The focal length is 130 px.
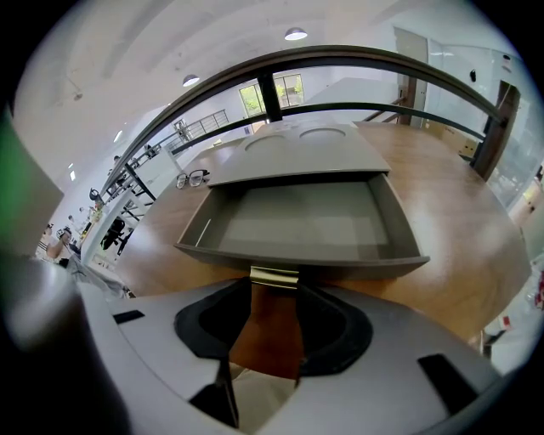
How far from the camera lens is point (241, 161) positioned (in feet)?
0.648

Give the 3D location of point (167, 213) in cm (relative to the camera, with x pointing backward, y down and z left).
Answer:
(-26.7, -0.7, 26.4)

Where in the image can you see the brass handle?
(274, 276)

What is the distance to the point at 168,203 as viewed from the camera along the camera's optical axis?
0.299 m

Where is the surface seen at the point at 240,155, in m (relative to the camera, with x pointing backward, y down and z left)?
(-0.219, -0.113, 0.058)

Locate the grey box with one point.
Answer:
[297, 156]

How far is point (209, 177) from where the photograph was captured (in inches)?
12.56

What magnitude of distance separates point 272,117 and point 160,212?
20.63 inches

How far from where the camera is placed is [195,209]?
0.242m

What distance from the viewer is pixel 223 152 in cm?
42.5

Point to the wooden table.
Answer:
(459, 212)

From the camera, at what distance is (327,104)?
38.4 cm

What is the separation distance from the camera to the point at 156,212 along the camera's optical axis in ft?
0.953

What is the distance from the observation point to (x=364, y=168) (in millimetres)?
126

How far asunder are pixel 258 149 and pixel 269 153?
0.114ft

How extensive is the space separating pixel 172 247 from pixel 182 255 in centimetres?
3.9

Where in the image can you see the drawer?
(297, 225)
